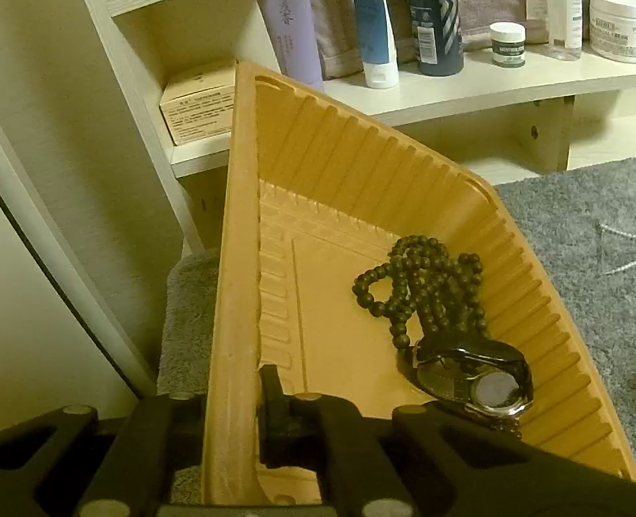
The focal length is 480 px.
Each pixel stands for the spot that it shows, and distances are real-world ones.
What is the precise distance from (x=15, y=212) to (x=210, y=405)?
39.7cm

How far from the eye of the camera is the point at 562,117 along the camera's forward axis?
37.2 cm

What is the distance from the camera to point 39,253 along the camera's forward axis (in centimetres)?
42.2

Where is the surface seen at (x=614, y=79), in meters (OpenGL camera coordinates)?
(0.262, 0.150, -0.337)

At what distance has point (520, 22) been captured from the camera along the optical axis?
381 millimetres

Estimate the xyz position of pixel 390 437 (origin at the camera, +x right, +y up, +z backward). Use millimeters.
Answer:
(14, -33, -85)

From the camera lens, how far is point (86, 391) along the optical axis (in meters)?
0.466

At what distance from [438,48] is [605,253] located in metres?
0.206

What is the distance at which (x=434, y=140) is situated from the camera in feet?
1.497

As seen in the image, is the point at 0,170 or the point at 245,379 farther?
the point at 0,170

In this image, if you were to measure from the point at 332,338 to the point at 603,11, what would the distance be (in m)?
0.381

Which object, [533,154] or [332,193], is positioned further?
[533,154]

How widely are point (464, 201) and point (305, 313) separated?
176 mm

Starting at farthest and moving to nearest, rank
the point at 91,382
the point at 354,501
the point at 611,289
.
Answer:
the point at 91,382
the point at 611,289
the point at 354,501

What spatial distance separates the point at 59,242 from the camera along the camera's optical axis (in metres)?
0.431

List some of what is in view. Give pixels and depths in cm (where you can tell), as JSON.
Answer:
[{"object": "wristwatch", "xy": [472, 377], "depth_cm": 24.1}, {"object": "dark bead necklace", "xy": [421, 281]}, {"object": "orange ribbed tray", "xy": [240, 261], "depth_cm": 13.7}]

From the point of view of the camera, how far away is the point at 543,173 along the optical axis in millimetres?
415

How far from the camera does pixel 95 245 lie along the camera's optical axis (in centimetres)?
48.5
